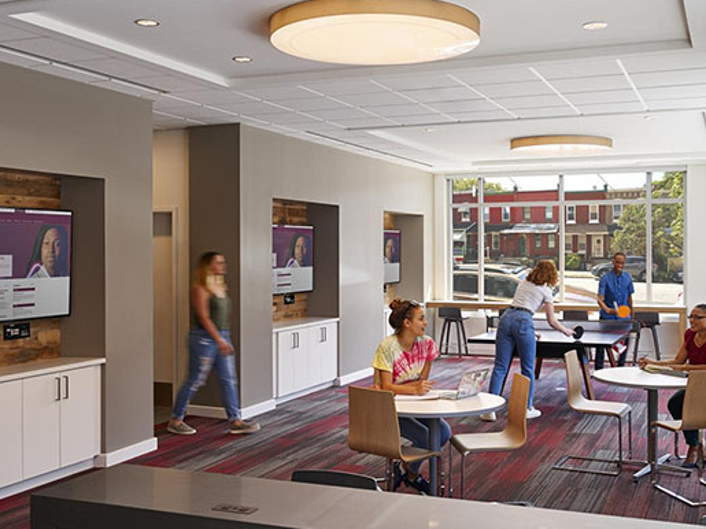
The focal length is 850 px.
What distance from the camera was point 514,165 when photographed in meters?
13.6

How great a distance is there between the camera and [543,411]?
29.7 feet

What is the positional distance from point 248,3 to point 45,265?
118 inches

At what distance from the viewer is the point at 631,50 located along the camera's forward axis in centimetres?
569

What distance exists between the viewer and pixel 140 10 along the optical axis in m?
5.00

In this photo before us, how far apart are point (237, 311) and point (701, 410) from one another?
15.4ft

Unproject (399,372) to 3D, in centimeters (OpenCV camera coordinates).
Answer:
(31, 72, 564)

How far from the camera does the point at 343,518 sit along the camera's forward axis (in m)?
2.13

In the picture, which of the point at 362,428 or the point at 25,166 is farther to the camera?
the point at 25,166

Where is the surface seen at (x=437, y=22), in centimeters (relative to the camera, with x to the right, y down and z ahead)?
(48, -136, 477)

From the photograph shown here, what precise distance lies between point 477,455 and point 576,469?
88 centimetres

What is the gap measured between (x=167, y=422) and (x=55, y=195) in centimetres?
281

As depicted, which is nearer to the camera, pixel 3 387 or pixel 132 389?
pixel 3 387

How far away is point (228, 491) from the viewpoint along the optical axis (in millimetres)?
2416

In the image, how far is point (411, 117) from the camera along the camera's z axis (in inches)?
336

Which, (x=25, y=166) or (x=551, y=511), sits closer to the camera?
(x=551, y=511)

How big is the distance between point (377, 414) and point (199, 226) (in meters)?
4.47

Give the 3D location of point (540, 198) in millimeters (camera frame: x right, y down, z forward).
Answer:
(3225, -1142, 14462)

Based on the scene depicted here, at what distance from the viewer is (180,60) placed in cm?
631

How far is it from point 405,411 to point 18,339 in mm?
3338

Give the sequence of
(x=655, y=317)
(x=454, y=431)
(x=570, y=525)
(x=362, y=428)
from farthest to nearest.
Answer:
(x=655, y=317) → (x=454, y=431) → (x=362, y=428) → (x=570, y=525)

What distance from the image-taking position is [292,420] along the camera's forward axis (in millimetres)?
8804

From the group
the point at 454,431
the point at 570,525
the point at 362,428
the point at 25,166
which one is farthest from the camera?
the point at 454,431
